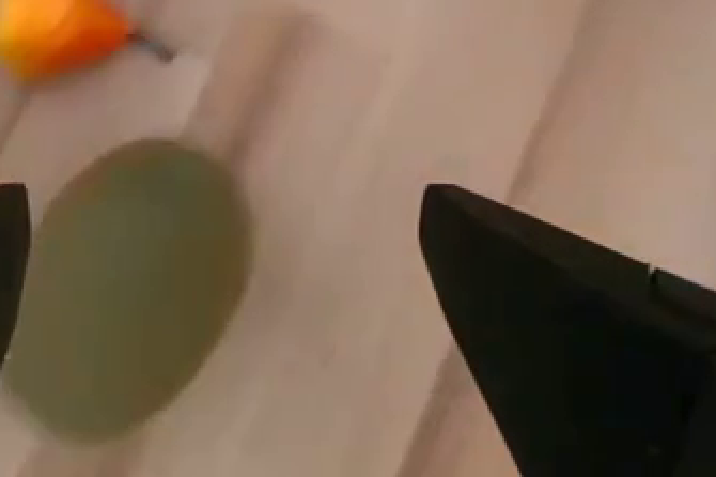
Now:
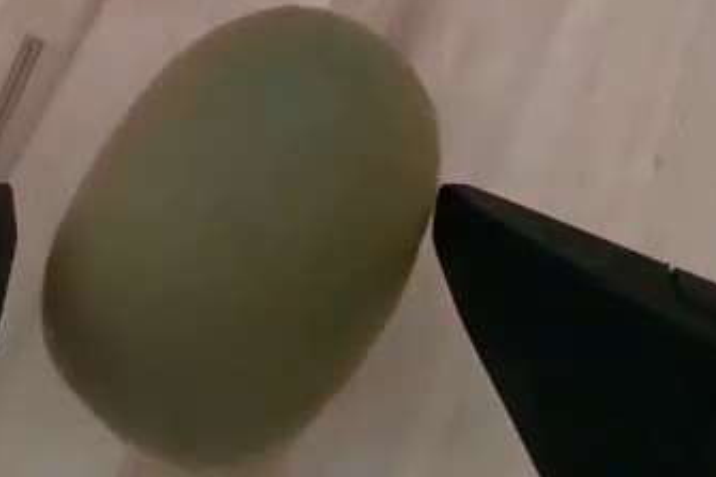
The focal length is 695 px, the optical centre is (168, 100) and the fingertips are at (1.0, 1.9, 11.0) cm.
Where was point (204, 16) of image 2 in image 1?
[95, 135]
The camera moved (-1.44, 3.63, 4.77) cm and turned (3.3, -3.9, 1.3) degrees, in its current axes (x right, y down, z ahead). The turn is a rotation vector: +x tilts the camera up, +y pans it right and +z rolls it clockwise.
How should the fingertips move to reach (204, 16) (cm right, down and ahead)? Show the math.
Same point in image 1: (95, 135)
Lens distortion: small
Corrected for the turn = (95, 135) rotated by (-3.3, 3.9, -1.3) degrees = (144, 176)
Parallax in y = 176 - 16 = 160 px
Pixels from centre = 176 - 100 = 76 px
Depth = (focal length * move down - pixels from centre * move ahead) / parallax = (695 * 3.63 - 76 * 4.77) / 160 = (2522.85 - 362.52) / 160 = 2160.33 / 160 = 13.5 cm
Right of the camera = (x - centre x) * depth / focal length = (204 - 168) * 13.5 / 695 = 0.7 cm
Down from the camera = (y - centre y) * depth / focal length = (16 - 100) * 13.5 / 695 = -1.6 cm
From the fingertips = (right, down, depth) - fingertips = (0.7, -1.6, 13.5) - (1.0, 1.9, 11.0) = (-0.3, -3.5, 2.5) cm
Is that point where the fingertips would close? no
